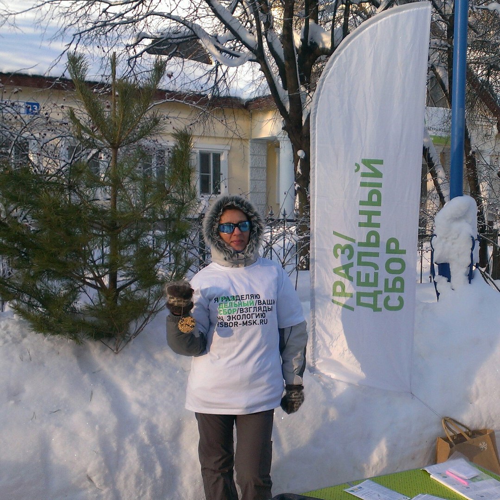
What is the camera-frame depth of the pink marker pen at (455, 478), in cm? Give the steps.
Opposite edges: (445, 471), (468, 485)
Physical span parallel to the image plane ≈ 11.8 cm
Span in pixels = √((468 − 445)² + (485 − 471)²) = 27 px
Focal length ≈ 540 px
Depth = focal length × physical span ÷ span in pixels = 540 × 11.8 ÷ 27 = 236.0 cm
